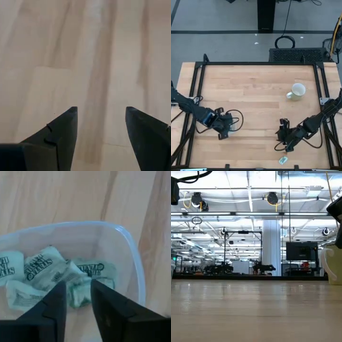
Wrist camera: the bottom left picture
quick check: the packets @ (47, 278) left or right of the tool tip
left
What's the z-distance of the packets @ (47, 278) from the camera? Roughly is fine. Say it as you would aloud.
one hundred forty-three millimetres
